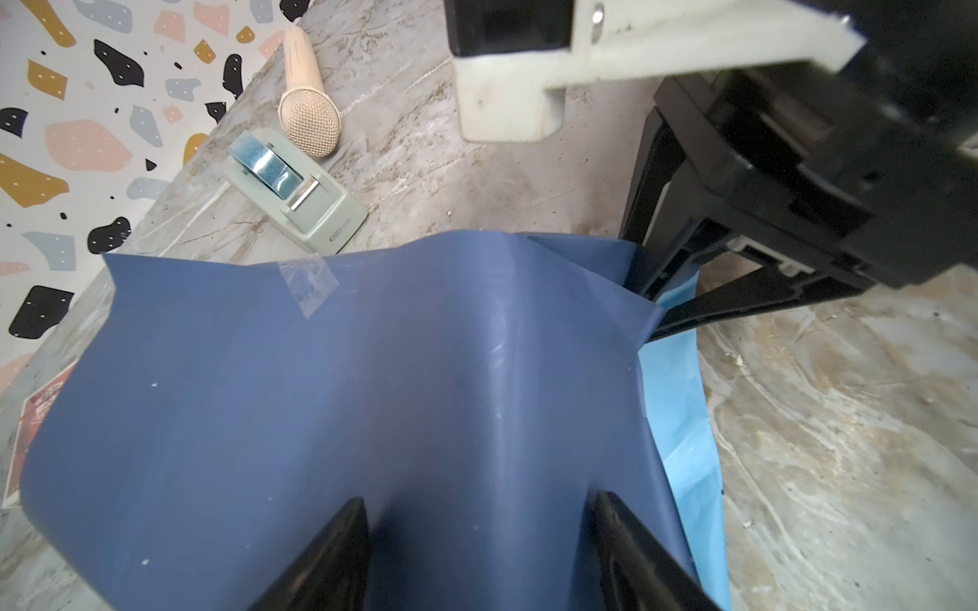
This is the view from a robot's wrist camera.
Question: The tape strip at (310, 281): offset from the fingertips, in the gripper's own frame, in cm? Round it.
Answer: Measured from the fingertips in the gripper's own frame, the tape strip at (310, 281) lies 7 centimeters left, 4 centimeters up and 8 centimeters forward.

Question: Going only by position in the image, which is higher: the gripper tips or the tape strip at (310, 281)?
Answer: In the image, the tape strip at (310, 281) appears higher than the gripper tips.

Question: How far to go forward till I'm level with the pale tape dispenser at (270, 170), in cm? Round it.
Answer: I'd say 21 centimeters.

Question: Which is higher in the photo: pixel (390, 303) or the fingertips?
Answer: In the photo, pixel (390, 303) appears higher than the fingertips.

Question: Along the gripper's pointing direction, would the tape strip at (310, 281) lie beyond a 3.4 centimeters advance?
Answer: Yes.

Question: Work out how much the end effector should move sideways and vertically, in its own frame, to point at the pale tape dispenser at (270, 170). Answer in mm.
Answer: Move the gripper 151 millimeters left and 69 millimeters up.

